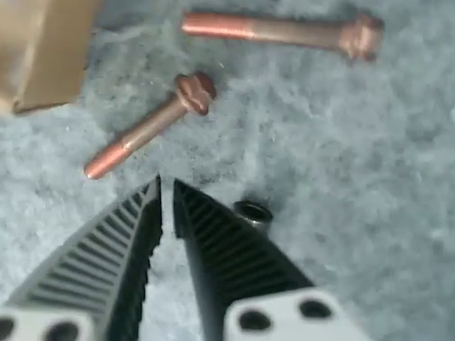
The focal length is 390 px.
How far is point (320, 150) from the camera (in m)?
0.152
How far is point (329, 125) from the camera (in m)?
0.150
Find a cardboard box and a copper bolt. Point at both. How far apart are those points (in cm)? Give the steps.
Cardboard box: pixel (26, 12), depth ~ 15.9 cm
Copper bolt: pixel (357, 38), depth ~ 13.5 cm
Difference in the image plane ~ 12.6 cm
Depth difference = 15.9 - 13.5 = 2.4 cm
Total distance = sqrt(difference in the image plane**2 + depth difference**2) = sqrt(12.6**2 + 2.4**2) = 12.8 cm
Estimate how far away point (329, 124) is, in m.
0.150
